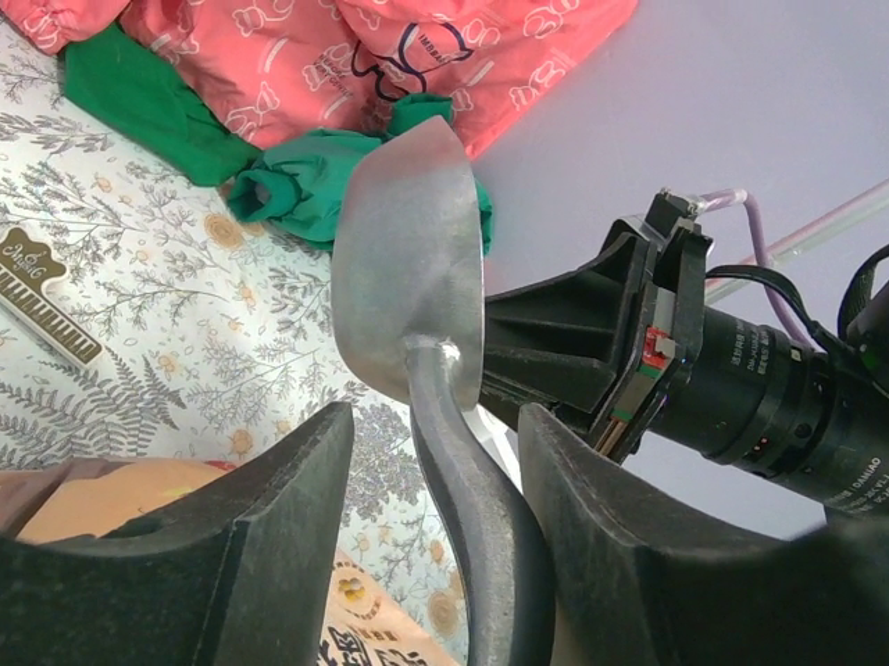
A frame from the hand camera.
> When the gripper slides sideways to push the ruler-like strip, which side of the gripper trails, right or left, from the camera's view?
right
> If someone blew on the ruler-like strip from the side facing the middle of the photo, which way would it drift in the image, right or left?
left
